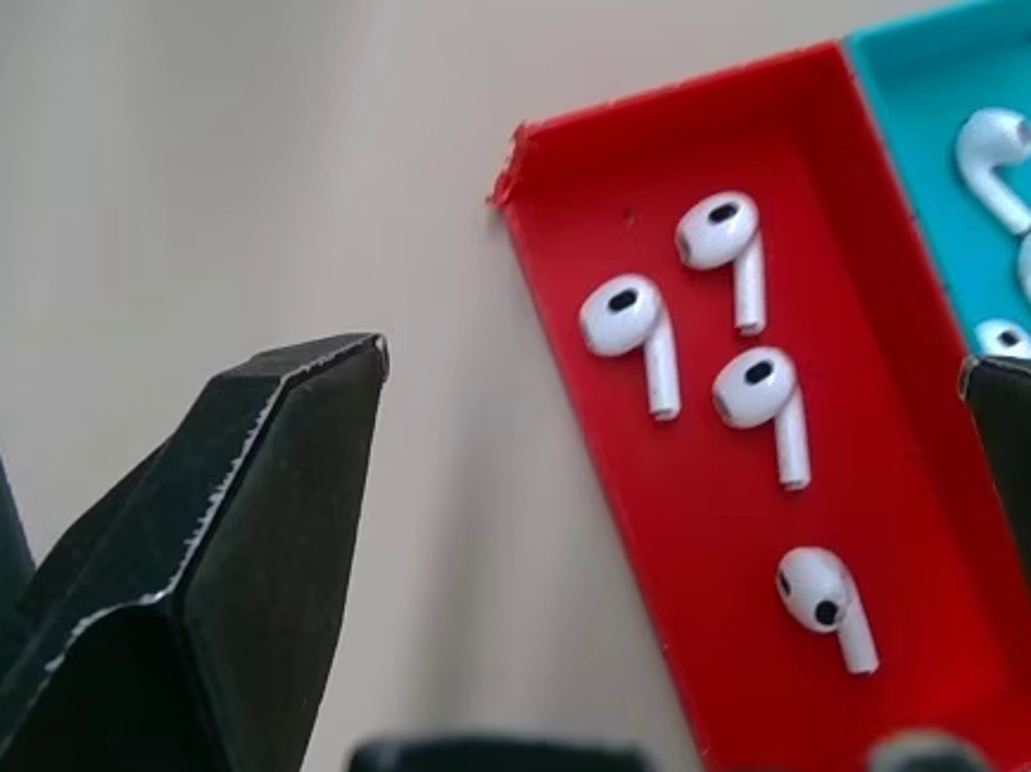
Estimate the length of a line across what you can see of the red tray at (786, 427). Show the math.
True size ≈ 14.2 cm
Opposite edges: (661, 91), (899, 728)
Size in pixels = √((899 − 661)² + (728 − 91)²) = 680 px
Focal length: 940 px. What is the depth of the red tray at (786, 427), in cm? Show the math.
Distance from the camera = focal length × true size ÷ size in pixels = 940 × 14.2 ÷ 680 = 19.6 cm
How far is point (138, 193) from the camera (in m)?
0.193
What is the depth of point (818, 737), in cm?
19.5
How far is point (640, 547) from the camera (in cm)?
19.6
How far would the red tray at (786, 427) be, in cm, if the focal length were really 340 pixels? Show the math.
Distance from the camera = focal length × true size ÷ size in pixels = 340 × 14.2 ÷ 680 = 7.1 cm
